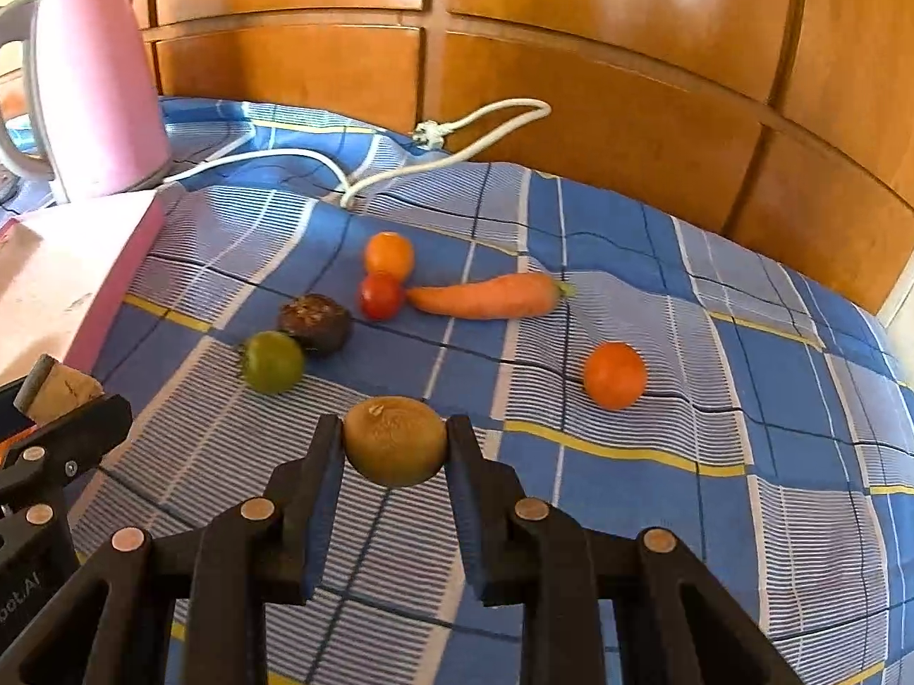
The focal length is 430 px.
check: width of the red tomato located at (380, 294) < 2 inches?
Yes.

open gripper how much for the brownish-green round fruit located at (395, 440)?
1.1 inches.

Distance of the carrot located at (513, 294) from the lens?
10.4 inches.

